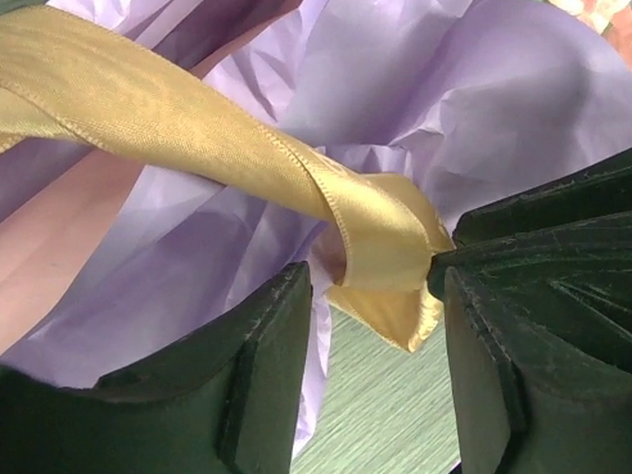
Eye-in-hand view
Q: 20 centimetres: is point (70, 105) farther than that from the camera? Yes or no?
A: no
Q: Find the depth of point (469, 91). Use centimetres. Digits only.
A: 16.5
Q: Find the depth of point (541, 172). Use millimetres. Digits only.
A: 185
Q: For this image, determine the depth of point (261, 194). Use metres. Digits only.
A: 0.128
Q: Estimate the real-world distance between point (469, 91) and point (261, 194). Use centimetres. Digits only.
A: 7.8
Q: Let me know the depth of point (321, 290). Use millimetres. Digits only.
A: 169
